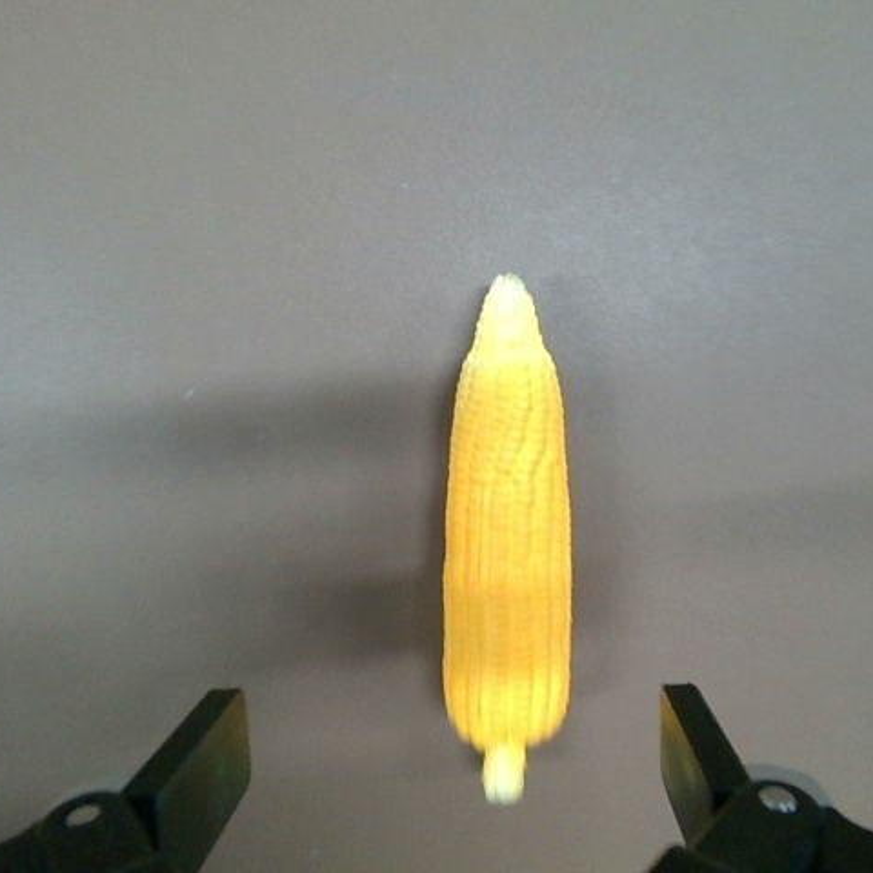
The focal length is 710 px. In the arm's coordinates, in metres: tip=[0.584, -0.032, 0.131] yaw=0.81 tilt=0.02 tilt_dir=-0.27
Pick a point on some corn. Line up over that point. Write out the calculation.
Corn: pixel (508, 504)
Going straight down, the gripper lands at: (467, 572)
Offset right in the image ≈ 0.015 m
Offset up in the image ≈ 0.024 m
Image right, in the arm's axes = (cos(yaw), sin(yaw)) = (cos(0.81), sin(0.81)) = (0.689, 0.724)
Image up, in the arm's axes = (-sin(yaw), cos(yaw)) = (-0.724, 0.689)
Move = offset right * image right + offset up * image up = 0.015 * (0.689, 0.724) + 0.024 * (-0.724, 0.689) = (-0.007, 0.027) m
Goal = tip + move = (0.584, -0.032) + (-0.007, 0.027) = (0.577, -0.005) m
Length of the move = sqrt((-0.007)^2 + 0.027^2) = 0.028 m
Lined up before moving (within 0.02 m)? 0.028 >= 0.02, so no
